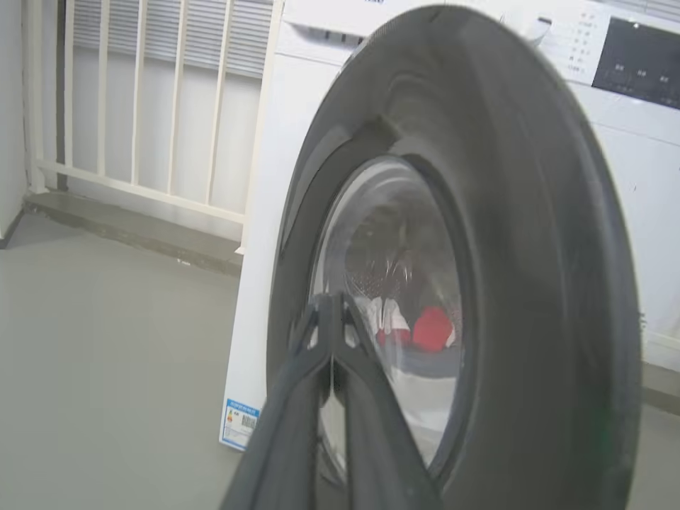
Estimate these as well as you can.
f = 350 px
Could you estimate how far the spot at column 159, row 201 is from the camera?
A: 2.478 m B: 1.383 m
B: 1.383 m
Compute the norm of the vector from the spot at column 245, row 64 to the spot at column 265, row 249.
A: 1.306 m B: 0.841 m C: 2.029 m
B: 0.841 m
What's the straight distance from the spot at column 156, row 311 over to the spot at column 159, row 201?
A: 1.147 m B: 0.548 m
B: 0.548 m
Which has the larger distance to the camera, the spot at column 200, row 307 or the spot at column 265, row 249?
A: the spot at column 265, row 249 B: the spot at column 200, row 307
B: the spot at column 200, row 307
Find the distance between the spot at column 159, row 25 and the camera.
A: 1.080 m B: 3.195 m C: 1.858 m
A: 1.080 m
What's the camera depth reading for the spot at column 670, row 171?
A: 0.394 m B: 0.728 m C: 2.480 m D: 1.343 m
A: 0.394 m
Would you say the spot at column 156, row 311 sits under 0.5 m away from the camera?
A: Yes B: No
B: No
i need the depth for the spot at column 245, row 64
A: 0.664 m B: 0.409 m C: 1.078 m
C: 1.078 m
